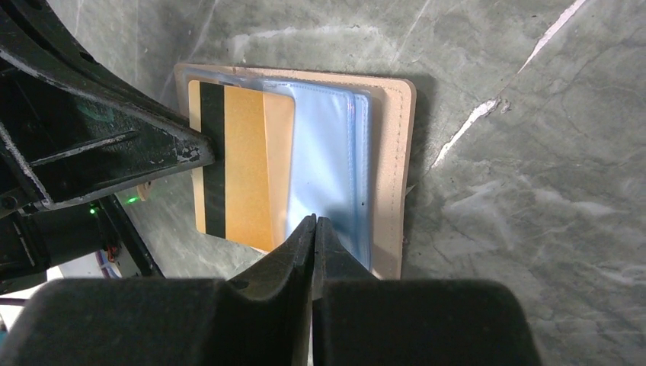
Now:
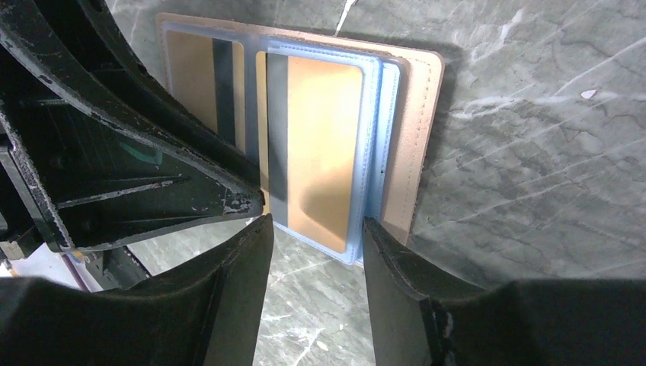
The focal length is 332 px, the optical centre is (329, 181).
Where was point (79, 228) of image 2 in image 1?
moved
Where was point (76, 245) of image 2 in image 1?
moved
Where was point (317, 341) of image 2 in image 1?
out of view
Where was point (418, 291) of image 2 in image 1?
on the gripper
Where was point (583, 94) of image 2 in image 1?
out of view
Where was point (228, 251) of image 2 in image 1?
on the gripper
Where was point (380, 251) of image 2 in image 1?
on the gripper
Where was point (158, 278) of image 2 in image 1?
on the gripper
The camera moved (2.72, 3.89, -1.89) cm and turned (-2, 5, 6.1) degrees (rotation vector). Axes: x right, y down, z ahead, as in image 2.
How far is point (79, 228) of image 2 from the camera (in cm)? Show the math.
Match in image 1: it moved, so can't triangulate
Estimated depth ≈ 13.6 cm
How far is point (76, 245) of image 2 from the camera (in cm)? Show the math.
Match in image 1: it moved, so can't triangulate
Estimated depth ≈ 13.6 cm
